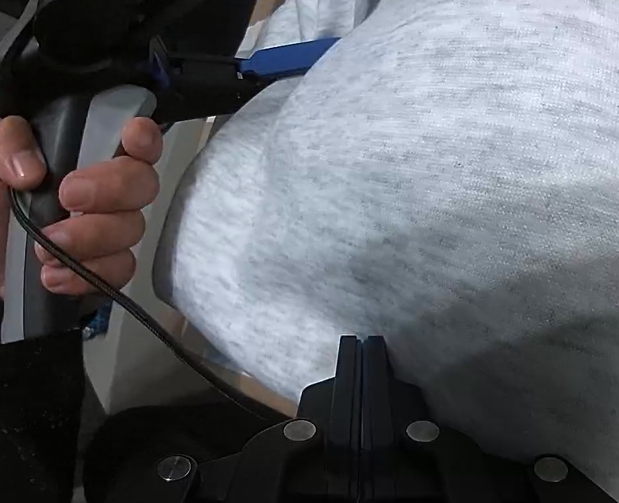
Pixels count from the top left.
Seen from the camera, the spot at (506, 384) lies at a depth of 7 cm.
Comparing how far the spot at (568, 204) and the spot at (107, 151) are from the camera, the nearer is the spot at (568, 204).
A string stretched from the spot at (502, 437) to the spot at (618, 454) would measure 3 cm.
